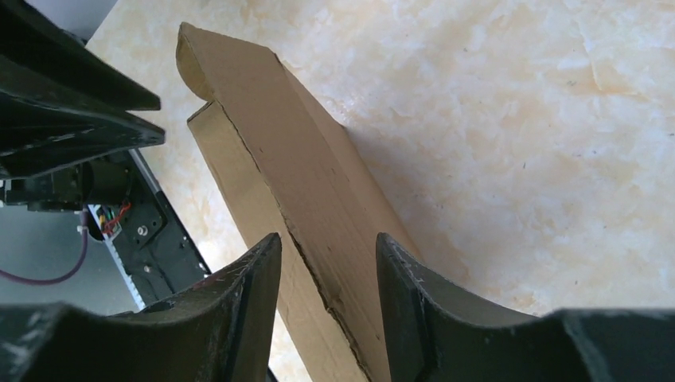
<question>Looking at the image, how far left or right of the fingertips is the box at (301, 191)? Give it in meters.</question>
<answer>About 0.014 meters to the left, I think.</answer>
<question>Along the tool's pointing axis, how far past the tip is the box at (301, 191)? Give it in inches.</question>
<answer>About 1.2 inches, forward only.</answer>
